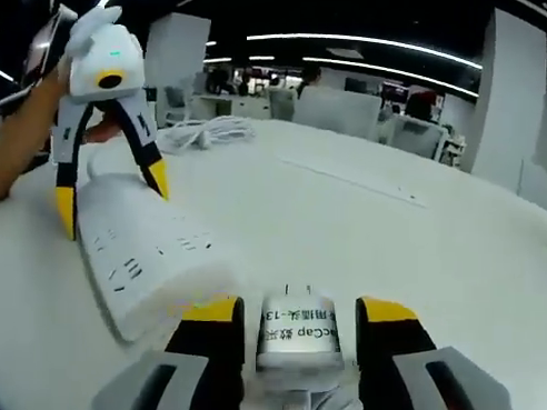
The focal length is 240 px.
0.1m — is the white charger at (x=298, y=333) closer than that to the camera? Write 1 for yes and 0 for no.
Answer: 1
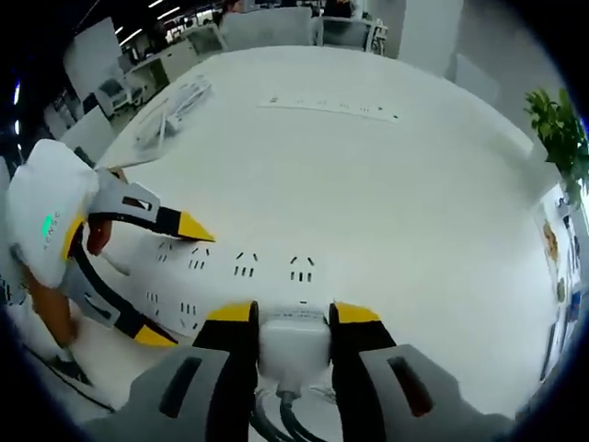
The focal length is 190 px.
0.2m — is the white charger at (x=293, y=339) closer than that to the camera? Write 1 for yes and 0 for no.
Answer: 1
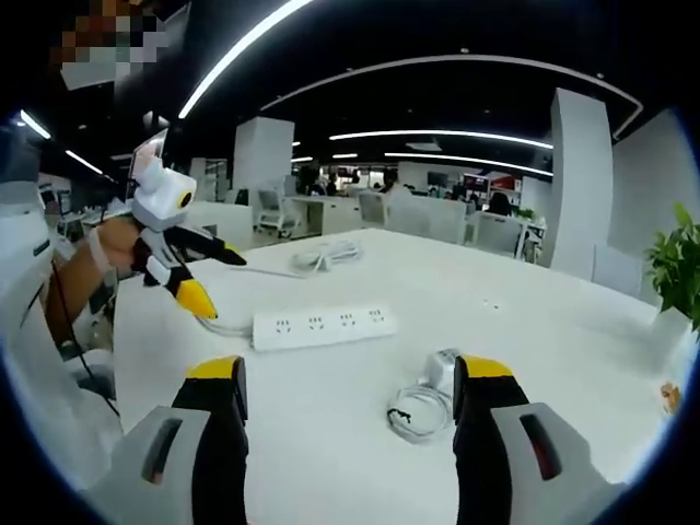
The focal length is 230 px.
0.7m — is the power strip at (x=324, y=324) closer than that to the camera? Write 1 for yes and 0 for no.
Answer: 1
